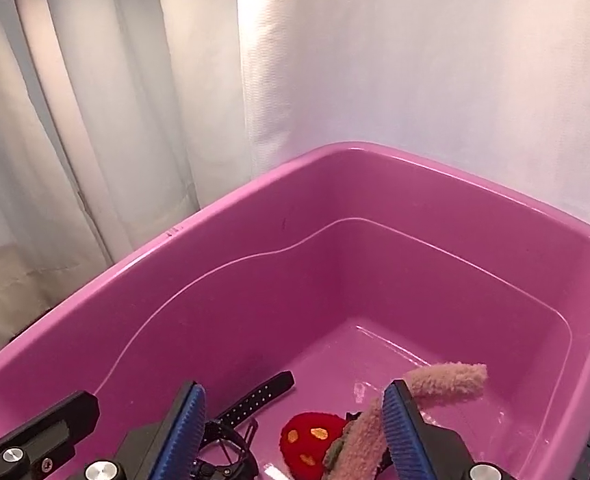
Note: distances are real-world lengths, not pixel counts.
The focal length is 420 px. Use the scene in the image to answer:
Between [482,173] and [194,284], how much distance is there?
22.5cm

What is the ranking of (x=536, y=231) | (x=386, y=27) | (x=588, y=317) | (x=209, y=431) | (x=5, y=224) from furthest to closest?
(x=5, y=224)
(x=209, y=431)
(x=386, y=27)
(x=536, y=231)
(x=588, y=317)

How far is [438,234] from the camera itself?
0.995ft

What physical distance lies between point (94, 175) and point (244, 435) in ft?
0.95

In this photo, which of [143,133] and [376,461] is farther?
[143,133]

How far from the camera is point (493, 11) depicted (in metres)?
0.23

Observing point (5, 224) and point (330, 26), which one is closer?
point (330, 26)

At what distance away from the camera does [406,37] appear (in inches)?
10.68

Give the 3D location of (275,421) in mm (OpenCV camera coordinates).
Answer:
(-17, 152, 333)

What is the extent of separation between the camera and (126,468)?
0.08m

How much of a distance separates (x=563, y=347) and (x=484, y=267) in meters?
0.08

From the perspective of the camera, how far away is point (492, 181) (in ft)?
0.87

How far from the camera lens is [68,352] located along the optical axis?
0.710ft

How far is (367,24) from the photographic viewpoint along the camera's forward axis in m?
0.27

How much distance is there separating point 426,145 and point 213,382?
250 mm

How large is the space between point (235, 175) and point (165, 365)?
252 millimetres

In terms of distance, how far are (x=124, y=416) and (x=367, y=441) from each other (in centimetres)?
16.9

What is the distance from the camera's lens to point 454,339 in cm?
32.9

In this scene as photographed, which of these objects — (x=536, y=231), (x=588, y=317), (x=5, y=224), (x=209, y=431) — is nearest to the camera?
(x=588, y=317)

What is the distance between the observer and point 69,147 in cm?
36.2

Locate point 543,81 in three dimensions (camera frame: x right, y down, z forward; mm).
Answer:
(153, -104, 217)

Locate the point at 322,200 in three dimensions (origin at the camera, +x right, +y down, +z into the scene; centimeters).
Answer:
(2.1, -3.1, 33.3)

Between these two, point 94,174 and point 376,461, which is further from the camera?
point 94,174
